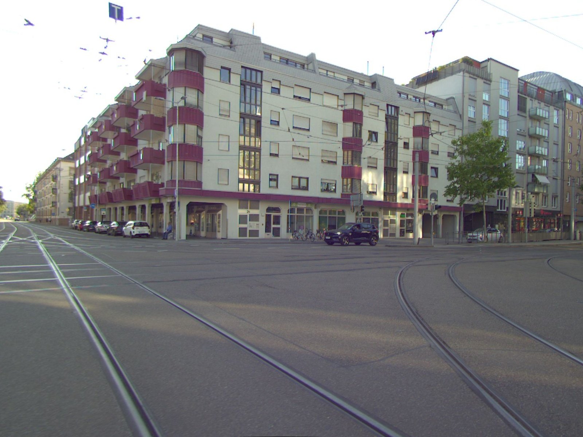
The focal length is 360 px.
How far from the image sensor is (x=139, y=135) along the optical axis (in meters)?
33.5

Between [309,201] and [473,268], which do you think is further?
[309,201]

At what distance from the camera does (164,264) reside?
464 inches

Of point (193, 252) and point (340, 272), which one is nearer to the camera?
point (340, 272)

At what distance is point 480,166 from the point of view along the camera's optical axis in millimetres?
28941

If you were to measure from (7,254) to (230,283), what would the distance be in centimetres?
1075

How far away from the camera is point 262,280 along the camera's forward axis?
9074mm

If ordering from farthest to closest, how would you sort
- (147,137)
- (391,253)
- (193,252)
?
(147,137), (391,253), (193,252)

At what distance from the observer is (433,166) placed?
45.6 meters

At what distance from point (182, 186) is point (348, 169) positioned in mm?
17303

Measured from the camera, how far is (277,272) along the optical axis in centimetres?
1040

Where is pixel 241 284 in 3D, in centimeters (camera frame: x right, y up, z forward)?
(-119, -150, 848)

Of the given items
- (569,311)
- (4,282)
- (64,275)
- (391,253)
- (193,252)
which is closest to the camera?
(569,311)

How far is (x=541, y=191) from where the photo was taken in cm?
6006

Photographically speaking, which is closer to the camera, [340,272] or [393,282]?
[393,282]

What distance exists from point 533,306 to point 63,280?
10115 millimetres

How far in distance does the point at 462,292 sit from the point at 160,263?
9.12 metres

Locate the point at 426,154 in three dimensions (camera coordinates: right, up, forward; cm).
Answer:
(1604, 736, 4320)

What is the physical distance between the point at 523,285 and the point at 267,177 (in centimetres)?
2543

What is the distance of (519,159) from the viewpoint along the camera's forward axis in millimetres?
56226

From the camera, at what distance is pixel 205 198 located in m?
29.4

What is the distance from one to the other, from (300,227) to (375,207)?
33.2 ft

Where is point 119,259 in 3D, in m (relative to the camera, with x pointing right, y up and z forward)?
(-6.20, -1.41, 12.76)
